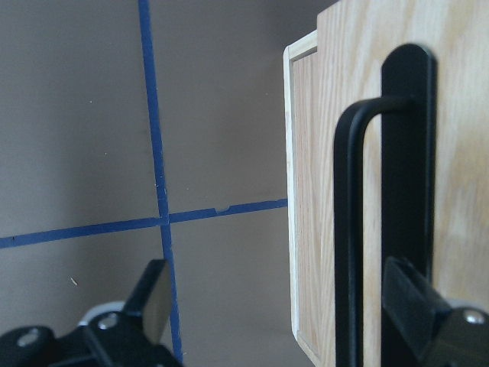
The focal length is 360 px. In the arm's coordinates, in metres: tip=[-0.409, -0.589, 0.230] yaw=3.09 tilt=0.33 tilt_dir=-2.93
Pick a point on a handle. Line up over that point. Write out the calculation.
Handle: pixel (348, 228)
Where the gripper would land: (199, 196)
Gap right in the image ≈ 0.023 m
Gap up in the image ≈ 0.021 m (as if seen from straight overhead; perspective puts the point's pixel below the landing spot)
Image right, in the arm's axes = (cos(yaw), sin(yaw)) = (cos(3.09), sin(3.09)) = (-0.999, 0.052)
Image up, in the arm's axes = (-sin(yaw), cos(yaw)) = (-0.052, -0.999)
Move = gap right · image right + gap up · image up = 0.023 · (-0.999, 0.052) + 0.021 · (-0.052, -0.999) = (-0.024, -0.020) m
Goal = tip + move = (-0.409, -0.589) + (-0.024, -0.020) = (-0.433, -0.609) m
Length of the move = √((-0.024)² + (-0.020)²) = 0.031 m
Lined up before the move (within 0.02 m)? 0.031 ≥ 0.02, so no
